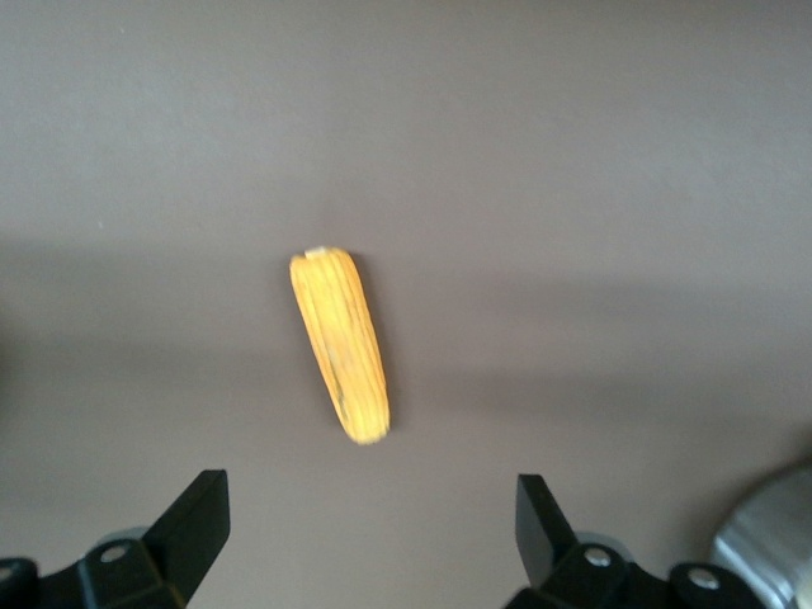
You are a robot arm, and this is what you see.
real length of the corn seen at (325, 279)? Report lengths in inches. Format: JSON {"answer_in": 6.2}
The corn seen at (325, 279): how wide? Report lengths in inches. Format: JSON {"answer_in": 1.8}
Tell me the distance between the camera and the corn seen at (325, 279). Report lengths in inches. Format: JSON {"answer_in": 13.9}
